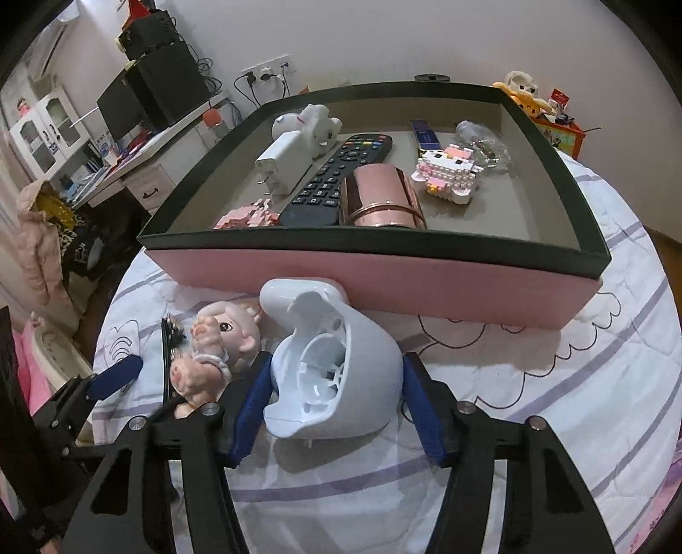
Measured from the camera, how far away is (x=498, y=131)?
0.199 metres

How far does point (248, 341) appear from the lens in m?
0.123

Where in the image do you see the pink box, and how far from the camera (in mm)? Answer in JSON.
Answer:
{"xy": [384, 281], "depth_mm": 115}

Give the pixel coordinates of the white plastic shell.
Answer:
(341, 375)

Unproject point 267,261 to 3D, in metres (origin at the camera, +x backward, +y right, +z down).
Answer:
(-0.128, -0.034, -0.015)

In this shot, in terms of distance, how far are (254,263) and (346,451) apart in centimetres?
10.4

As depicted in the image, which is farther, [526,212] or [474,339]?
[526,212]

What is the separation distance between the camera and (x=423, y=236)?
3.53 inches

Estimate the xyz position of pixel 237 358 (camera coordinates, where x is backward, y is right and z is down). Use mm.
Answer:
(-110, -45, 30)

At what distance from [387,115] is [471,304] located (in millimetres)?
234

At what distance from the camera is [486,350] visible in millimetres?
113

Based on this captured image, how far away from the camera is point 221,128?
2.684 feet

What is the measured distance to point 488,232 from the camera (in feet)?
0.479

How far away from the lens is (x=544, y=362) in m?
0.099

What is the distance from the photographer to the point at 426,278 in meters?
0.105

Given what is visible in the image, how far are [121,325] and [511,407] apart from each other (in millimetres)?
304

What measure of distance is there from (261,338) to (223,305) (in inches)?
1.14

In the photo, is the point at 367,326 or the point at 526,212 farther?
the point at 526,212

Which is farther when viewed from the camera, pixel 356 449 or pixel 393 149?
pixel 393 149
